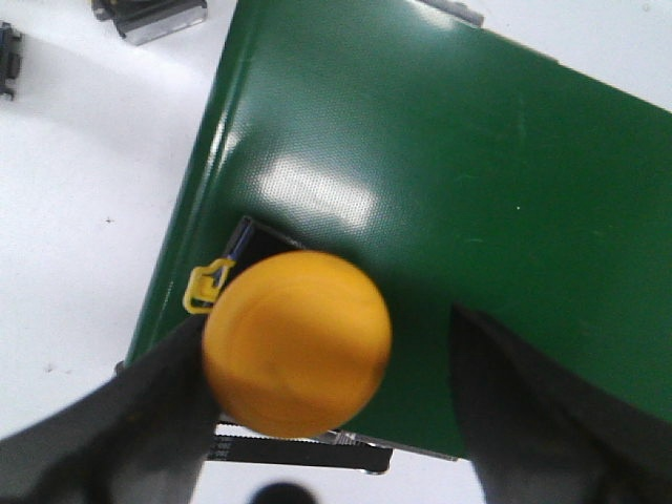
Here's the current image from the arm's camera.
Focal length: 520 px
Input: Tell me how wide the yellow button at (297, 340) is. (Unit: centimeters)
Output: 3.9 centimetres
